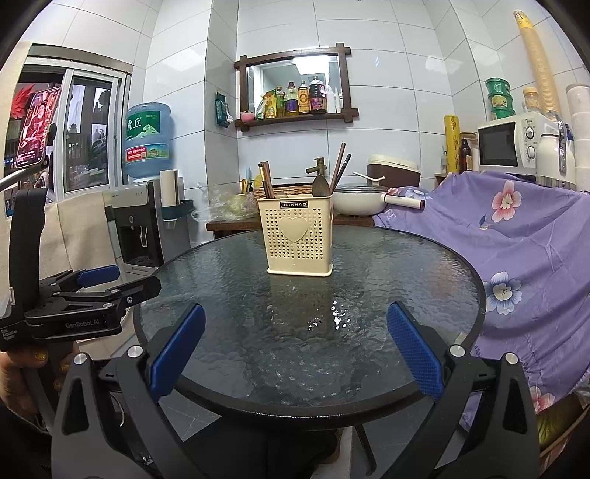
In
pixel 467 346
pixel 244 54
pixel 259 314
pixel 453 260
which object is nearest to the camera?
pixel 467 346

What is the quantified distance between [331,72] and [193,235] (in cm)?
132.3

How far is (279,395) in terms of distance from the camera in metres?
0.18

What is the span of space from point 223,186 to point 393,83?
1262 millimetres

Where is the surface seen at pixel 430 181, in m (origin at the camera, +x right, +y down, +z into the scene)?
(0.870, -0.361, 1.239)

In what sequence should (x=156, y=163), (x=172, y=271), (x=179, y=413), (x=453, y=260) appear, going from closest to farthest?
(x=453, y=260) → (x=172, y=271) → (x=179, y=413) → (x=156, y=163)

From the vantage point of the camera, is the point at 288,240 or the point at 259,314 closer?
the point at 259,314

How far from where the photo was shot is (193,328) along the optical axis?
99 mm

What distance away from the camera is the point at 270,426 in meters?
0.16

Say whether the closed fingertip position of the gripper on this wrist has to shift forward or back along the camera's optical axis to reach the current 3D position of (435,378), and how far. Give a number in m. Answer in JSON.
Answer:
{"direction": "back", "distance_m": 0.069}

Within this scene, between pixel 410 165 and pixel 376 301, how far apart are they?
3.329 ft

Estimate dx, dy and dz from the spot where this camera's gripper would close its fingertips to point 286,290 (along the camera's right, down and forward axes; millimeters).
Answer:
(-16, 59, 270)

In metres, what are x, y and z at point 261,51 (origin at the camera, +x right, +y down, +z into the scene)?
(-0.236, -1.311, 1.179)

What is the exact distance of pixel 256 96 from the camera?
51.10 inches

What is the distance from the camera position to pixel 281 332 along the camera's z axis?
286 millimetres

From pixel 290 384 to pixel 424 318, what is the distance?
0.21 meters

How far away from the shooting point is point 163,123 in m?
0.91

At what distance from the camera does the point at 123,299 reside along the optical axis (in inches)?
4.86

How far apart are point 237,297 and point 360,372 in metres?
0.25

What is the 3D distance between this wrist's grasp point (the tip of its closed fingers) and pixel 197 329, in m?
0.06

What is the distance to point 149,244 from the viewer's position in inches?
37.01

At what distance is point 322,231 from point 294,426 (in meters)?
0.33

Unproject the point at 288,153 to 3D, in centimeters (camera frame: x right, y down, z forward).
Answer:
(-3.8, -52.8, 136.4)

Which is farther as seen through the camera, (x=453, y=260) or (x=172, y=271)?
(x=172, y=271)

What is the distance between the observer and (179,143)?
3.440 feet

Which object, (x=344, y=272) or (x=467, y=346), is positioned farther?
(x=344, y=272)

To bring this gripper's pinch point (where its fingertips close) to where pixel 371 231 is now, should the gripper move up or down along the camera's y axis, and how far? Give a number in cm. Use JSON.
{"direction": "up", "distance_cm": 5.9}
